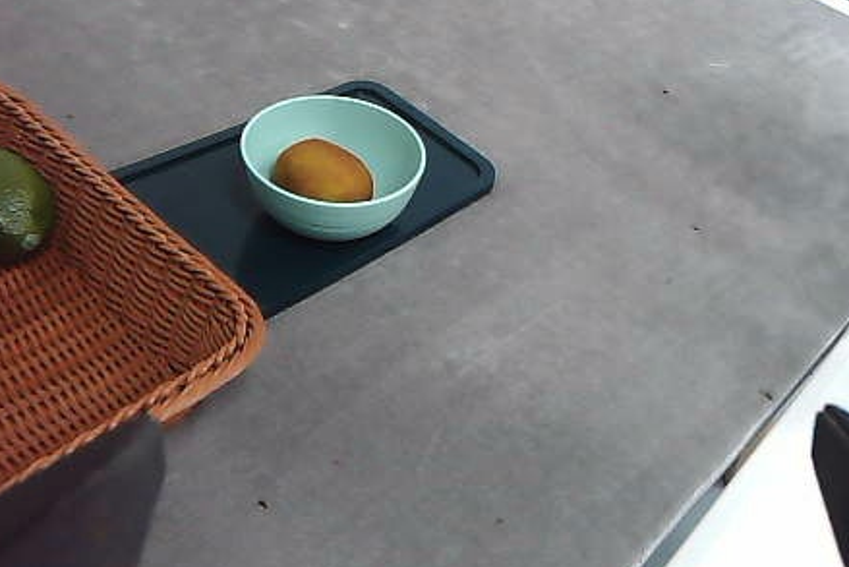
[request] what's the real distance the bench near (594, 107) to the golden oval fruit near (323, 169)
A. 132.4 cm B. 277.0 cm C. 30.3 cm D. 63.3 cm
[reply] C
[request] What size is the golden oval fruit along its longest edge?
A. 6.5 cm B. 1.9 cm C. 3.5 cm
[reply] A
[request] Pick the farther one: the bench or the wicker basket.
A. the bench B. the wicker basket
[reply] A
